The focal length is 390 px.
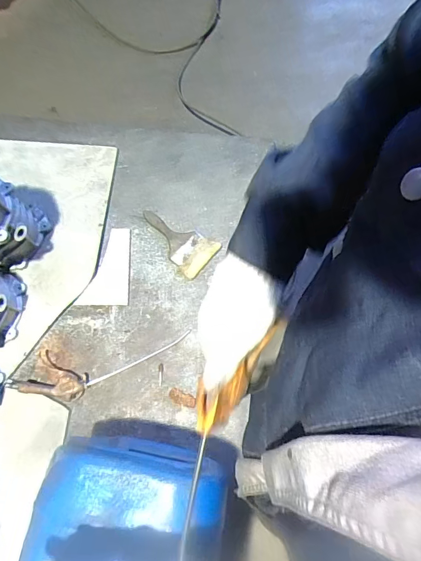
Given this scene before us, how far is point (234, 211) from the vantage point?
92.2cm

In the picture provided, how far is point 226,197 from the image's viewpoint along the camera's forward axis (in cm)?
93.0

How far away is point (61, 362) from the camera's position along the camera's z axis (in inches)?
32.76

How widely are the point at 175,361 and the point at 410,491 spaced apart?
0.737 m

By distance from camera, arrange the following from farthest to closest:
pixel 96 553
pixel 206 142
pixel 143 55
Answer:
pixel 143 55, pixel 206 142, pixel 96 553

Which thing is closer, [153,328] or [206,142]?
[153,328]

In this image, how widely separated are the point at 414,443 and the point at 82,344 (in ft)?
2.615

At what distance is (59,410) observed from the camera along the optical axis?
802 mm

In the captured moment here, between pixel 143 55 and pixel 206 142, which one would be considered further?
pixel 143 55

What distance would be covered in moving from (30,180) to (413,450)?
39.53 inches

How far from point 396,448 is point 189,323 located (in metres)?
0.731

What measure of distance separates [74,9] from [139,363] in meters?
1.531

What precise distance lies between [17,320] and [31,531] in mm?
423

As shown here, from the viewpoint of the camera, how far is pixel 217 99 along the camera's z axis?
144.8cm

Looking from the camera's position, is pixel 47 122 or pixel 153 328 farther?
pixel 47 122

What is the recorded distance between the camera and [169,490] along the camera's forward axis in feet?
1.848

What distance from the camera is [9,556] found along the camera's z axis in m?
0.739

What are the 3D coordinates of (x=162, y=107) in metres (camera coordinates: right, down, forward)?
(-0.179, -0.651, 1.478)

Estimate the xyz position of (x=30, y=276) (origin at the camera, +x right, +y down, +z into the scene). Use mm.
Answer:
(-401, -10, 876)

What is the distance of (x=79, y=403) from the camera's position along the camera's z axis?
81.0 centimetres

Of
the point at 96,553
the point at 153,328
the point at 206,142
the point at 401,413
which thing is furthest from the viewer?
the point at 206,142

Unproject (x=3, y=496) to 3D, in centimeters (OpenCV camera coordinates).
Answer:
(-40.5, 42.2, 76.9)

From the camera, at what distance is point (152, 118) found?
1.510 m
